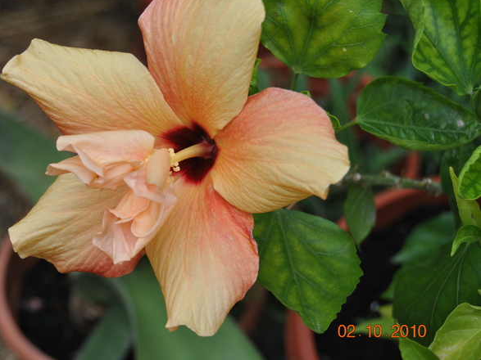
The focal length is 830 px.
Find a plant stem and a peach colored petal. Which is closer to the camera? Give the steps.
Plant stem: at (393, 182), depth: about 38.9 cm
Peach colored petal: at (91, 88), depth: about 32.4 cm
Depths: 32.4 < 38.9
Answer: peach colored petal
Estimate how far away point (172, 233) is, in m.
0.326
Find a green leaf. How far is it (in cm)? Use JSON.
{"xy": [306, 263], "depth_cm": 35.3}
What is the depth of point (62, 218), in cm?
32.7
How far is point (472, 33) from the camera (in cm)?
34.4
